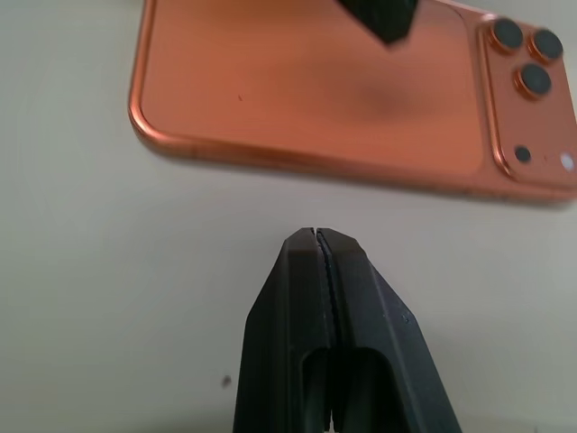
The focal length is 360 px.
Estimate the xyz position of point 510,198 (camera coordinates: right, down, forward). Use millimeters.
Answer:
(88, -7, 136)

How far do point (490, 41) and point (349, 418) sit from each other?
15.6cm

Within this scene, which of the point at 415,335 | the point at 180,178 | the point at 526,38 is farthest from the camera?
the point at 526,38

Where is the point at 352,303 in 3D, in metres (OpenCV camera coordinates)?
(0.012, 0.016, 0.063)

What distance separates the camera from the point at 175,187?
0.354ft

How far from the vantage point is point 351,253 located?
0.246ft

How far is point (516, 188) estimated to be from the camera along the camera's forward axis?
5.22 inches

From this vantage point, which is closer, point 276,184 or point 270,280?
point 270,280

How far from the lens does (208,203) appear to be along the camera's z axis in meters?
0.11

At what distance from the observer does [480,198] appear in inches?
5.24

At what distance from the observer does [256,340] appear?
0.06 m

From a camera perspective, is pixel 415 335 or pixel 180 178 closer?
pixel 415 335

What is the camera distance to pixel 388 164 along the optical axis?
12.1cm

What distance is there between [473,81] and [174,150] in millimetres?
120

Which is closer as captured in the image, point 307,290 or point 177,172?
point 307,290

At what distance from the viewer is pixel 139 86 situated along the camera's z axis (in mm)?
110

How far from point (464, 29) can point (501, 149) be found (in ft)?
0.18

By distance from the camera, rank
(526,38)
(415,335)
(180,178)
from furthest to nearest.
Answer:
(526,38) > (180,178) > (415,335)

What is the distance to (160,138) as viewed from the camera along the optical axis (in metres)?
0.11

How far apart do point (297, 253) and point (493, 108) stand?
11.5 cm

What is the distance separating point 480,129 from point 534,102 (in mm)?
30

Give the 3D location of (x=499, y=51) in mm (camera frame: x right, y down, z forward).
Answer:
(89, -68, 146)

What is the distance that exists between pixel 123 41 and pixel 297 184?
0.248ft
